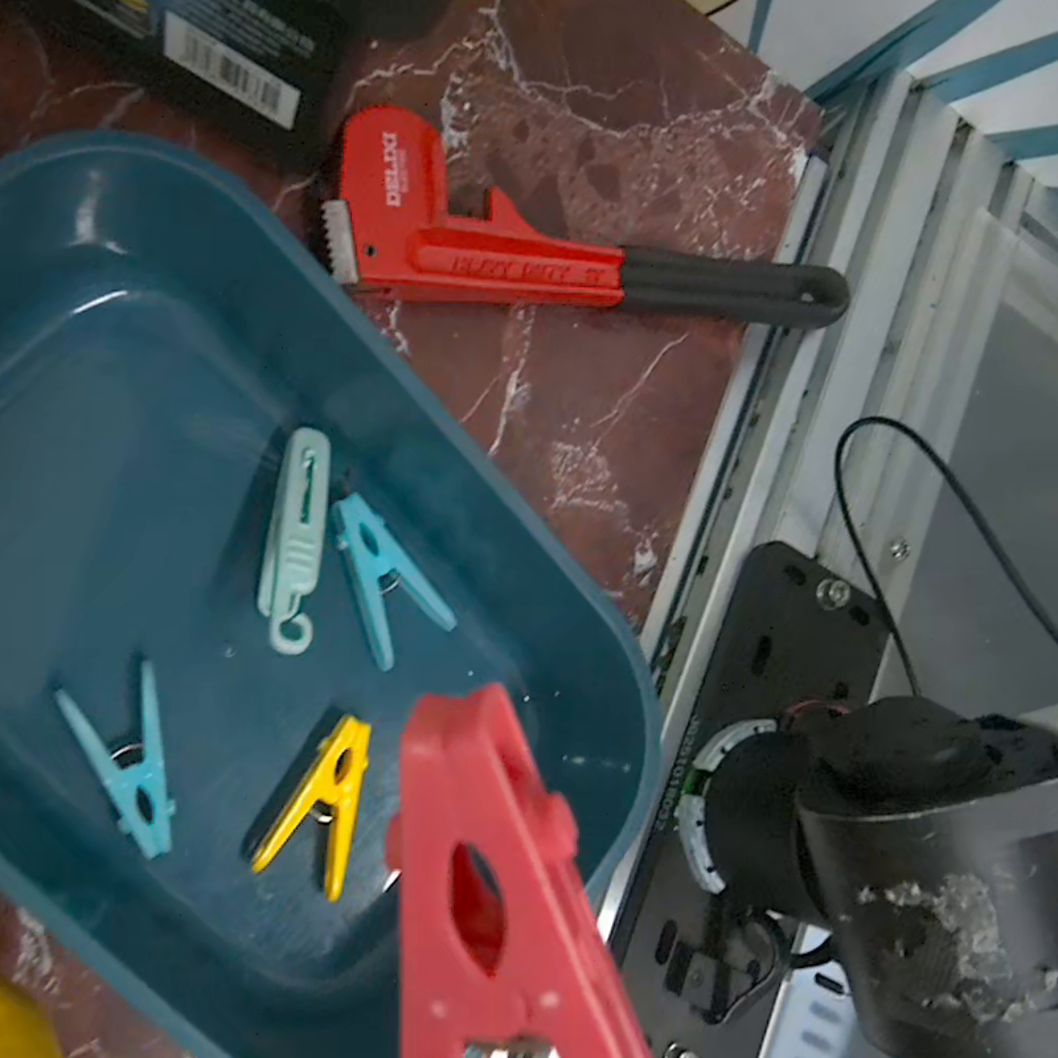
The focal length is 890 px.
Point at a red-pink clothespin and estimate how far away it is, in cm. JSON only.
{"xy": [507, 966], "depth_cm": 7.8}
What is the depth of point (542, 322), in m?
0.343
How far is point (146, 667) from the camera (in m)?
0.279
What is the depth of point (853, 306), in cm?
38.7
